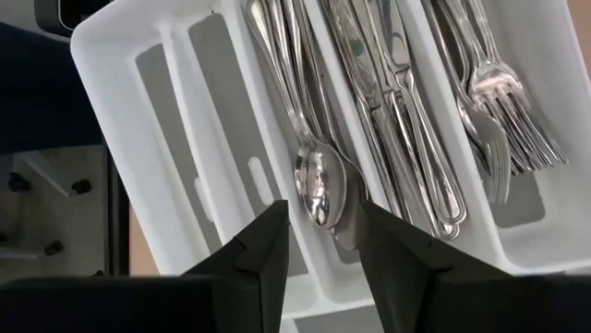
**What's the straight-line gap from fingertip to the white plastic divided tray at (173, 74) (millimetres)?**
Measured at the fingertips, my distance to the white plastic divided tray is 195 mm.

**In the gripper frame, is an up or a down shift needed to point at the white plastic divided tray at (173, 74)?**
For pointing at the white plastic divided tray at (173, 74), the required vertical shift in the tool frame is up.

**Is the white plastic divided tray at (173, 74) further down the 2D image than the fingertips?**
No.

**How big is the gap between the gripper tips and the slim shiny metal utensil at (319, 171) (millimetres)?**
The separation between the fingertips and the slim shiny metal utensil at (319, 171) measures 96 mm.

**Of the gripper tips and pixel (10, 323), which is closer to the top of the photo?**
The gripper tips are nearer the top of the photo than pixel (10, 323).

